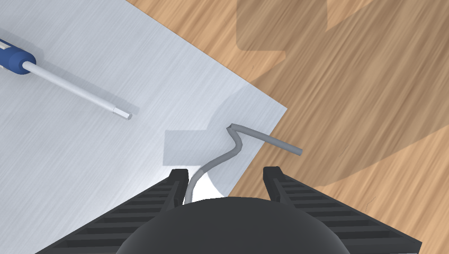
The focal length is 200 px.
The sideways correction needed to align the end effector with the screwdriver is 12 centimeters to the left.
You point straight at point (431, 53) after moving 14 centimeters to the right and 7 centimeters up.
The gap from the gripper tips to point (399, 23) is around 15 centimeters.
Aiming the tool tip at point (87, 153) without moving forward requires 9 centimeters to the left and 0 centimeters up.
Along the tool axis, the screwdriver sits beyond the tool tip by 3 centimeters.
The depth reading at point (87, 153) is 13 centimeters.
